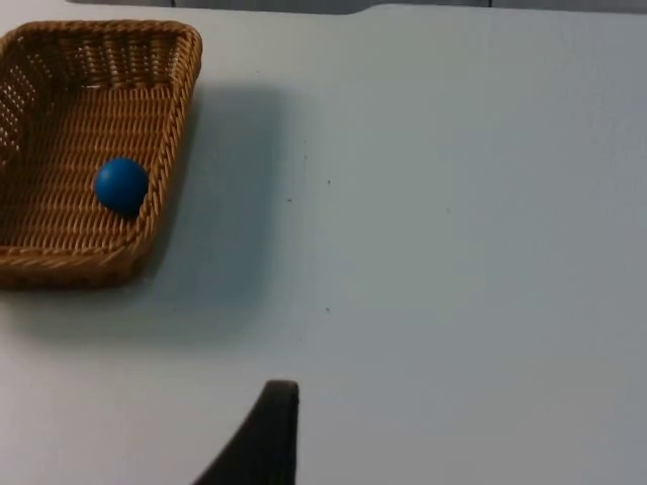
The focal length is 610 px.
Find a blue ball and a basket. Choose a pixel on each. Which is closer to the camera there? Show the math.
Blue ball: at (122, 179), depth ~ 50.3 cm
Basket: at (95, 91), depth ~ 63.7 cm
Compare the depths: 50.3 < 63.7
Closer to the camera: blue ball
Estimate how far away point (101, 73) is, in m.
0.633
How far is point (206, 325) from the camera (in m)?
0.468
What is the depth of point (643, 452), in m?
0.393
